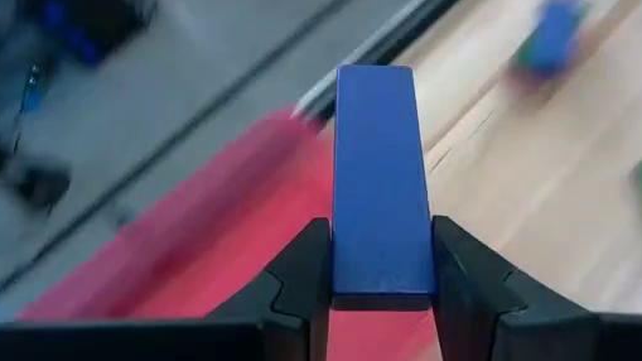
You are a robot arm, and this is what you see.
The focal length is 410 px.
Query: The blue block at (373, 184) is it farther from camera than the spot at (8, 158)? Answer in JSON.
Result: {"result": false}
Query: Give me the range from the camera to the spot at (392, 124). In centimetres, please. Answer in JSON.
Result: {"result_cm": 12}
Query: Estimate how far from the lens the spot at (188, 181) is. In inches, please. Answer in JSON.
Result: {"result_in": 12}
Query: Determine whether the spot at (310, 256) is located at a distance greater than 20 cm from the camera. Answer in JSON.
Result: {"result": false}
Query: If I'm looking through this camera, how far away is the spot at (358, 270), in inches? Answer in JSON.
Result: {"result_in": 4}
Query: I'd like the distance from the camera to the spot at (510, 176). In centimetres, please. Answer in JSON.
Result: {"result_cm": 28}
